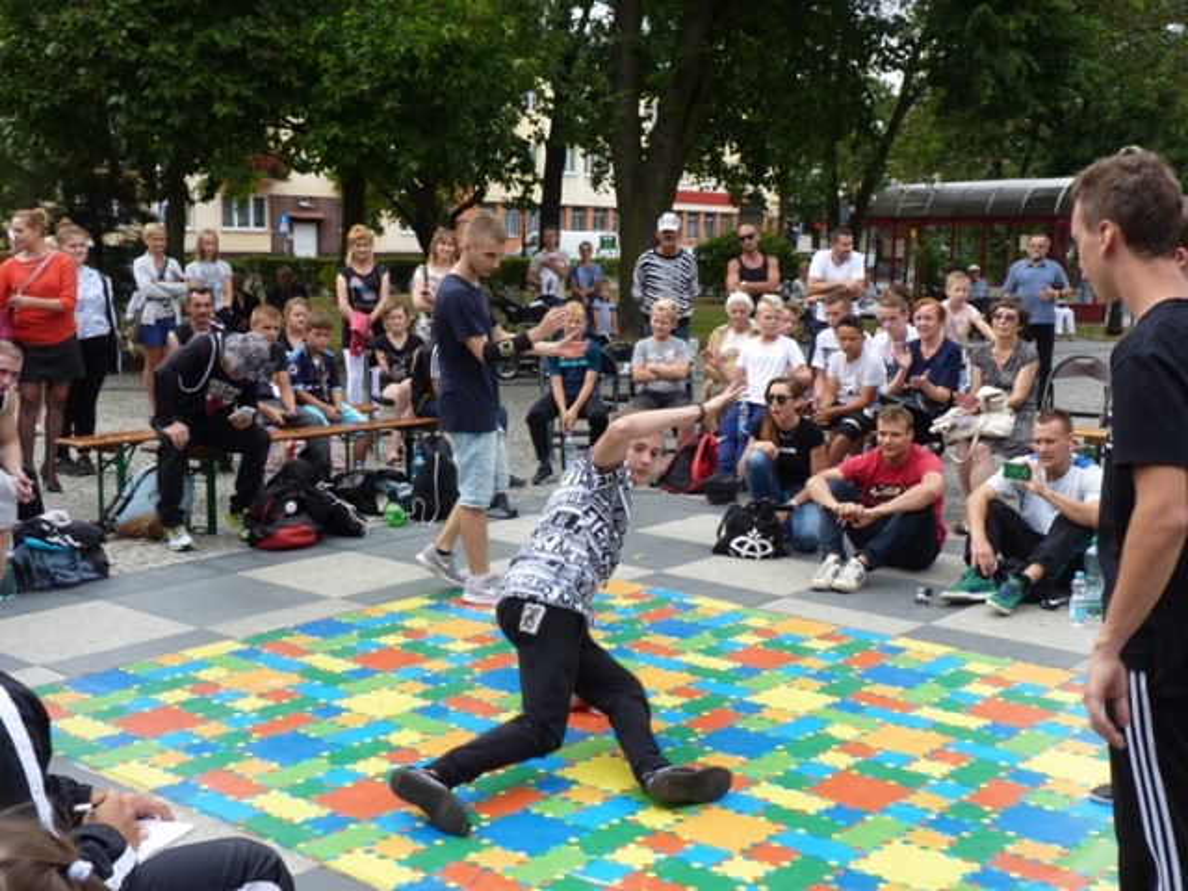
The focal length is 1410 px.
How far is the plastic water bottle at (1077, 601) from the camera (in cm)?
738.7
